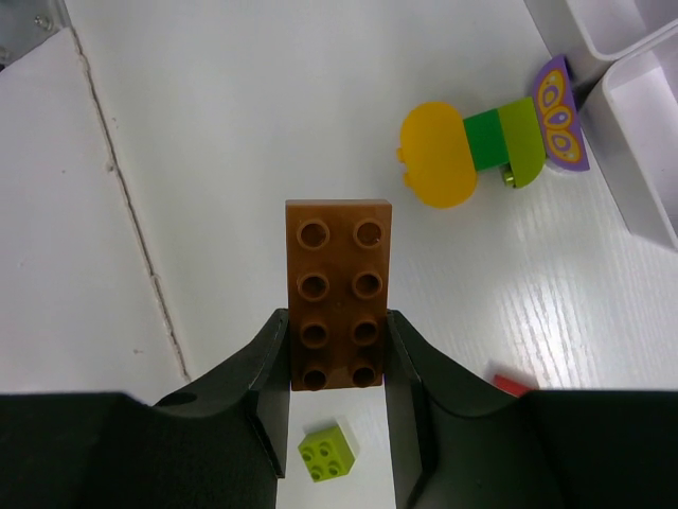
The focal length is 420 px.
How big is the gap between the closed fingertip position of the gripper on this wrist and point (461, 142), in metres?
0.147

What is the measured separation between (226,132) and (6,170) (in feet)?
0.817

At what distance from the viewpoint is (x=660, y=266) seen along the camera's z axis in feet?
0.800

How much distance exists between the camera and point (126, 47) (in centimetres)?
34.1

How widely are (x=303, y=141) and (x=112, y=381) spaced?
0.964 feet

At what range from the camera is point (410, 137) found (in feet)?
0.827

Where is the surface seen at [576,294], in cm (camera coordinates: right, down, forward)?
(14.5, 2.2, 26.0)

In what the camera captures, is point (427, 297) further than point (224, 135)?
No

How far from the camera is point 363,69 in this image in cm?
28.2

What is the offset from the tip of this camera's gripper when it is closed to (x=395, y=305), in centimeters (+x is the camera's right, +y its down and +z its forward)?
(3.8, 1.2, 15.0)

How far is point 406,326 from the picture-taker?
0.124m

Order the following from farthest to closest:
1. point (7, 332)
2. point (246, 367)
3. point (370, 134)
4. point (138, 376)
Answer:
1. point (7, 332)
2. point (138, 376)
3. point (370, 134)
4. point (246, 367)

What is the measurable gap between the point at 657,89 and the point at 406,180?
0.481 feet

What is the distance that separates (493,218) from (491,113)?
0.221 feet

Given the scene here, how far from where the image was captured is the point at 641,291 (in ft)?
0.816

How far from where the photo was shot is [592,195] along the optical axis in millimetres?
250

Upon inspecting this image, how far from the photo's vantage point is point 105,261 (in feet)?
1.237

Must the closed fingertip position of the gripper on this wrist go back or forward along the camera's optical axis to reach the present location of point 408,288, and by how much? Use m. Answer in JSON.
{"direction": "forward", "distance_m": 0.146}

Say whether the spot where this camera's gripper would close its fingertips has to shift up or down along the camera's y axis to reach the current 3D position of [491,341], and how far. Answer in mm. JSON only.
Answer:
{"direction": "down", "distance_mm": 34}

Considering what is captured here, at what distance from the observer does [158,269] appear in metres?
0.364

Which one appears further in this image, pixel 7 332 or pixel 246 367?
pixel 7 332

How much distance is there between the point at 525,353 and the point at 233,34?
1.015ft

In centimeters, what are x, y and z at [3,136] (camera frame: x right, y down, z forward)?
(-32.8, -11.8, 39.5)

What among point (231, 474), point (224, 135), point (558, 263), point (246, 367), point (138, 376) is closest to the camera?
point (231, 474)

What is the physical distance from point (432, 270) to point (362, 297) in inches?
6.67

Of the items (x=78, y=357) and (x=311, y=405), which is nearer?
(x=311, y=405)

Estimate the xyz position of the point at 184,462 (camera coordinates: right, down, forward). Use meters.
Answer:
(-0.020, 0.025, 0.052)
